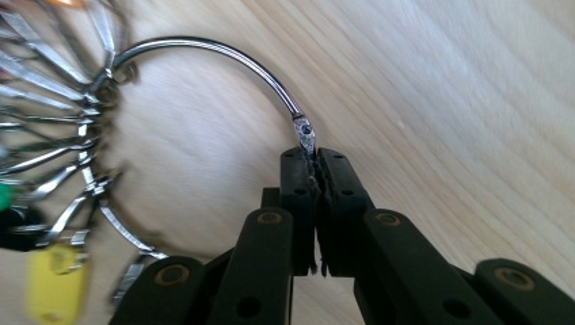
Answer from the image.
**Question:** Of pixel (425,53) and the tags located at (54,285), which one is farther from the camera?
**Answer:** tags located at (54,285)

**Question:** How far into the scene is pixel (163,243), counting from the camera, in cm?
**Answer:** 12.4

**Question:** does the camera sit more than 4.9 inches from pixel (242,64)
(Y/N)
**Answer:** N

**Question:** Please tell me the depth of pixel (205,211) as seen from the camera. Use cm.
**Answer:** 12.0

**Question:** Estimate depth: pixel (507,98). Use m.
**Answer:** 0.103

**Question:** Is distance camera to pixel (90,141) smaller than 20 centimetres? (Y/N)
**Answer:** Y

